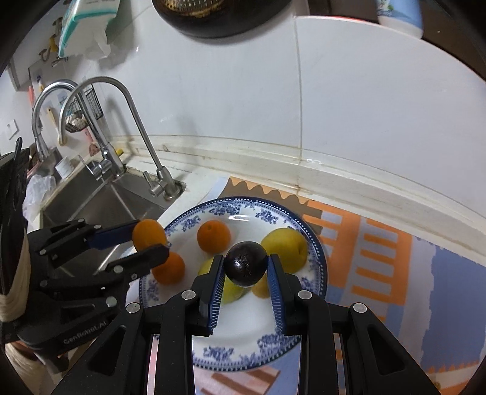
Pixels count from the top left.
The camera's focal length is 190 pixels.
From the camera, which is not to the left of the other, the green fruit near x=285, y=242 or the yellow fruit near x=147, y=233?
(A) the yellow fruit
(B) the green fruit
B
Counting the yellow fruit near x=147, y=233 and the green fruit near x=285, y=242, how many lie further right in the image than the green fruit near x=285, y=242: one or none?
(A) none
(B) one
A
